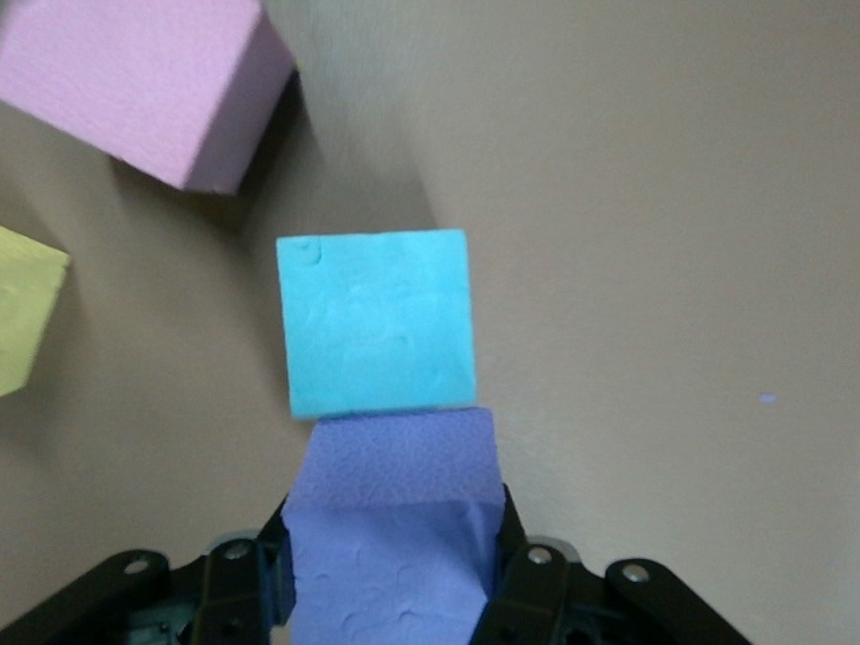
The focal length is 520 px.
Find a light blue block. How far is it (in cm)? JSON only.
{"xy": [378, 305], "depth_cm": 17.1}
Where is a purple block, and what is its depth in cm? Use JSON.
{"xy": [395, 507], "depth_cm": 12.7}
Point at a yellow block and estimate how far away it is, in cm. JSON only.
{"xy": [31, 265], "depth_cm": 19.5}
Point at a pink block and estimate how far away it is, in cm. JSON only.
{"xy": [168, 83], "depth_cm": 15.2}
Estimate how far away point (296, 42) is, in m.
0.208
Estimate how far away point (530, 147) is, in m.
0.224
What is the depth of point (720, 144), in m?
0.231
